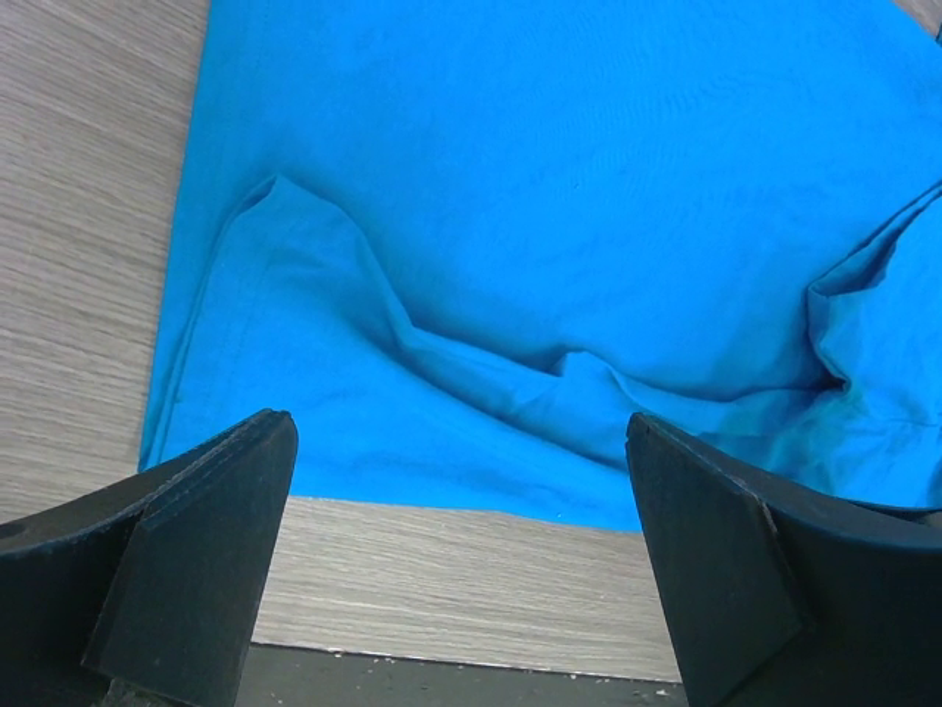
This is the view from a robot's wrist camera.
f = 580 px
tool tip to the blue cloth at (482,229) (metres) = 0.140
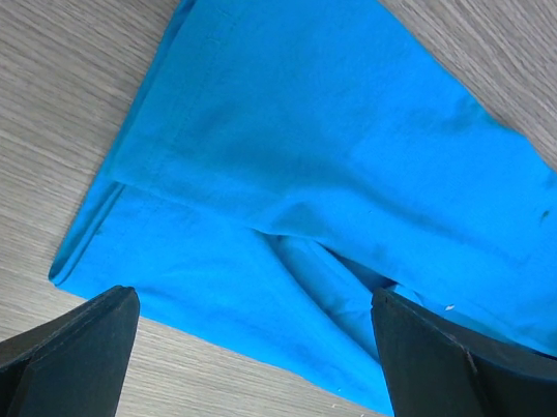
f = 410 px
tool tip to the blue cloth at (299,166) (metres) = 0.081
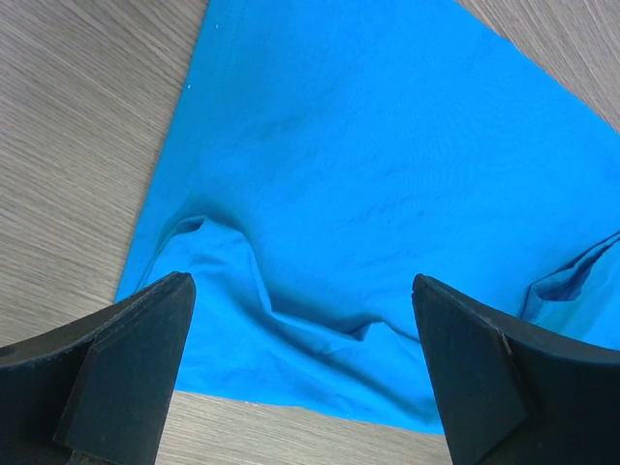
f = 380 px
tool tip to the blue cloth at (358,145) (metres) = 0.141
